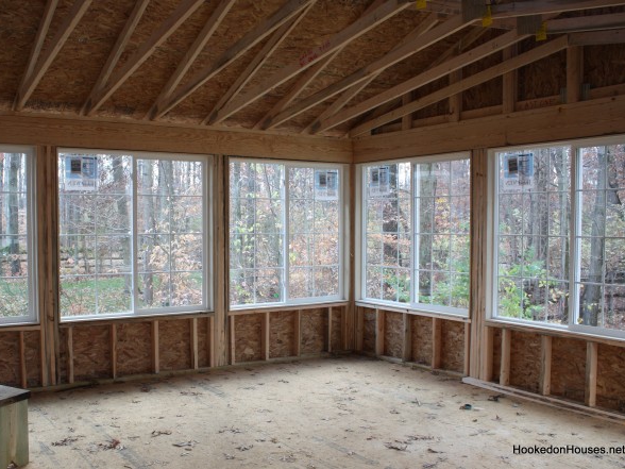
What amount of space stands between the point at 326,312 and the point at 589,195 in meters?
3.46

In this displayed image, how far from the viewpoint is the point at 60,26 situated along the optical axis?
4845mm

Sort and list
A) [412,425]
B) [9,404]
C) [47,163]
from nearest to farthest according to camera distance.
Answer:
[9,404] → [412,425] → [47,163]

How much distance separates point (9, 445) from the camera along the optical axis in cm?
400

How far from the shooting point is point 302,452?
14.2 ft

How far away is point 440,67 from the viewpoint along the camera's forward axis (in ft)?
18.4

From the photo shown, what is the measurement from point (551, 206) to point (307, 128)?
9.85 feet

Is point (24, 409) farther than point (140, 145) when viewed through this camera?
No

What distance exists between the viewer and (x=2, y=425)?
3.94 metres

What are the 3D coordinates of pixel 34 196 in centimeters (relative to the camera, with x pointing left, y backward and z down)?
(273, -593, -38)

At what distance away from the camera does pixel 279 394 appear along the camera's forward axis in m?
5.84

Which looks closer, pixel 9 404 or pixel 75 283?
pixel 9 404

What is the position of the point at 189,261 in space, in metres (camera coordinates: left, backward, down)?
(1.37, -6.72, 0.30)

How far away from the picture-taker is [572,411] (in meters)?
5.25

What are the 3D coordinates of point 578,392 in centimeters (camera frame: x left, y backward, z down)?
(-240, -542, 143)

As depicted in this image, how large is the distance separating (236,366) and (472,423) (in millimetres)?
2950

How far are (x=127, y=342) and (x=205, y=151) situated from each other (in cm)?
224

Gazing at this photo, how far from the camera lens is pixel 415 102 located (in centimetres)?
663

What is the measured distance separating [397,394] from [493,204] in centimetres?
213

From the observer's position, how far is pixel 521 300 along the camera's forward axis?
5.93 meters

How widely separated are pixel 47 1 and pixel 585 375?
17.9ft

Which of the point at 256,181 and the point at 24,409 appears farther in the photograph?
the point at 256,181

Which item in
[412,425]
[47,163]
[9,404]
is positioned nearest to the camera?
[9,404]
